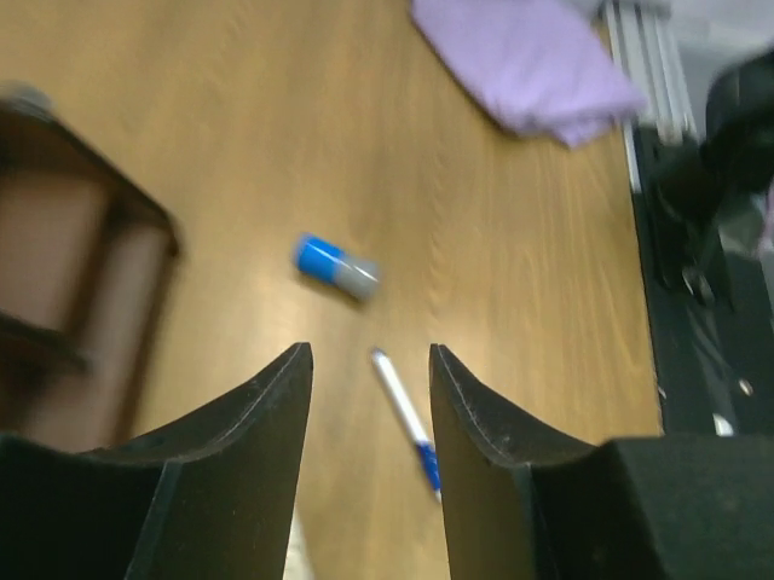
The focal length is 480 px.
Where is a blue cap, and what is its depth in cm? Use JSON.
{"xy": [318, 259], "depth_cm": 32.6}
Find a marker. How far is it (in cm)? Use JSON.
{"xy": [385, 371], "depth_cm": 32.7}
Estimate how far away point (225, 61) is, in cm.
40.9
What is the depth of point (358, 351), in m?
0.34
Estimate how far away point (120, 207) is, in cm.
28.7
